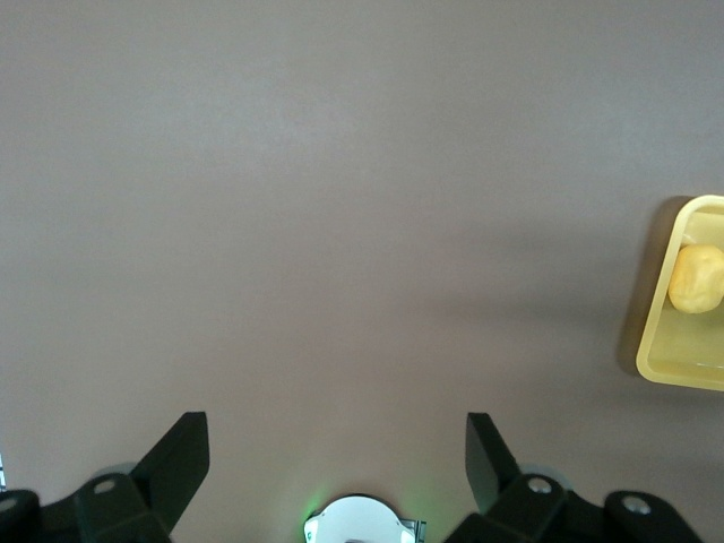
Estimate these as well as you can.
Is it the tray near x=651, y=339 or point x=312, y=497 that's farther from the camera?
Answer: Point x=312, y=497
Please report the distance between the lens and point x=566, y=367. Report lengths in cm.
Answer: 64.0 centimeters
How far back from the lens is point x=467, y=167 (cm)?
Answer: 59.0 centimeters
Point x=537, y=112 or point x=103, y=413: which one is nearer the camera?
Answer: Point x=537, y=112
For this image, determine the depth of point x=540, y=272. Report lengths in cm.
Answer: 61.2 centimeters
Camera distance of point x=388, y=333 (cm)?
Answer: 65.5 centimeters
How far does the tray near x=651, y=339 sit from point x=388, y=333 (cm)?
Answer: 36.5 centimeters
